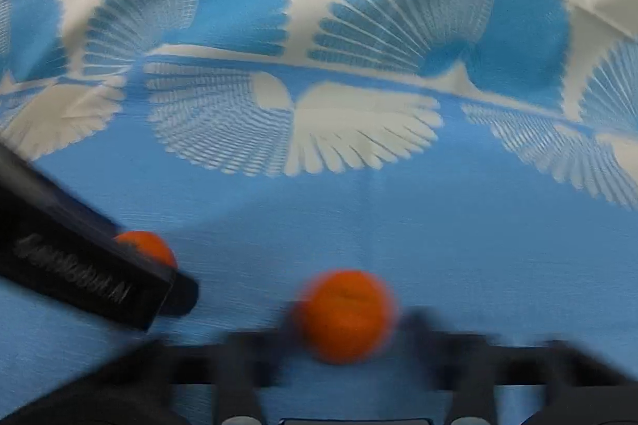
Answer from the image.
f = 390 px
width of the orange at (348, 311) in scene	3.2 centimeters
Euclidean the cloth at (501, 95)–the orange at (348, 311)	31.2 centimeters
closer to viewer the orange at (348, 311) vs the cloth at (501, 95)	The orange
